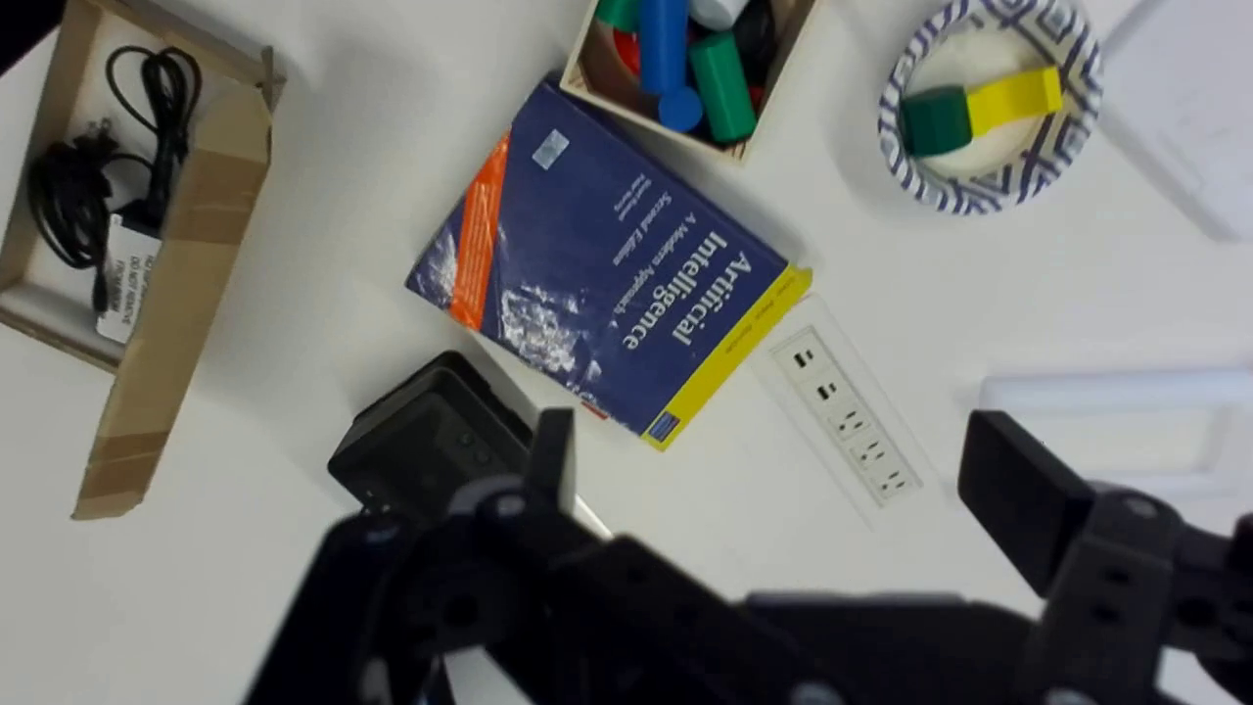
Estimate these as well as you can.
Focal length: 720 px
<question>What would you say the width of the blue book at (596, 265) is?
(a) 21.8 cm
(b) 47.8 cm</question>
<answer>(a) 21.8 cm</answer>
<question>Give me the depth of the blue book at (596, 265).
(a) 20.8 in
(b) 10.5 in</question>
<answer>(a) 20.8 in</answer>
